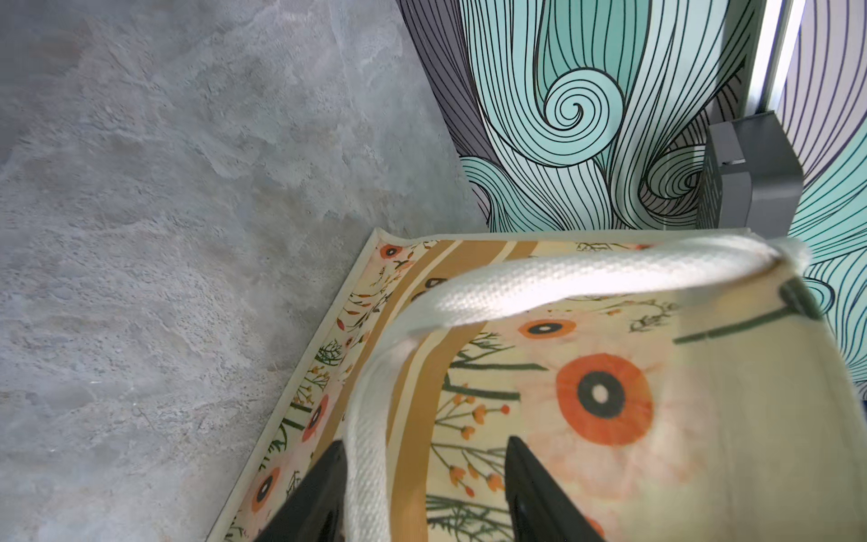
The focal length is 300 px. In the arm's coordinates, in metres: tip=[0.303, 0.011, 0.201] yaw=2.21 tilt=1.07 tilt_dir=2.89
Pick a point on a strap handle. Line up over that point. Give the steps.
Strap handle: pixel (562, 281)
Spot straight below the gripper: (186, 381)
Error right in the image ≈ 0.016 m
Error up in the image ≈ 0.049 m
Image right, in the arm's axes = (cos(yaw), sin(yaw)) = (cos(2.21), sin(2.21)) = (-0.597, 0.803)
Image up, in the arm's axes = (-sin(yaw), cos(yaw)) = (-0.803, -0.597)
Move = error right * image right + error up * image up = 0.016 * (-0.597, 0.803) + 0.049 * (-0.803, -0.597) = (-0.049, -0.016) m
Target = tip + move = (0.303, 0.011) + (-0.049, -0.016) = (0.254, -0.005) m
Distance to move = sqrt((-0.049)^2 + (-0.016)^2) = 0.052 m
Lined up to begin with (within 0.02 m)? 0.052 >= 0.02, so no
